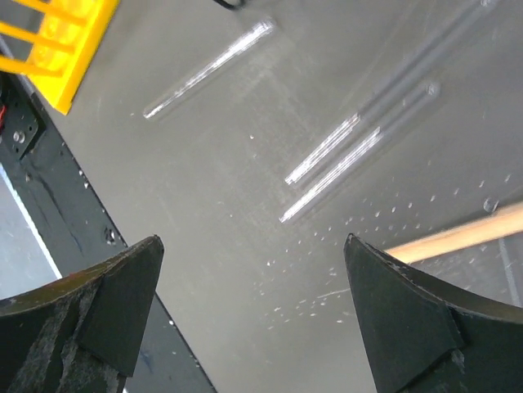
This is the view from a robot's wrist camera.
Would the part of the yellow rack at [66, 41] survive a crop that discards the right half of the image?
yes
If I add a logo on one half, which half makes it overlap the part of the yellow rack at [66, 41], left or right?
left
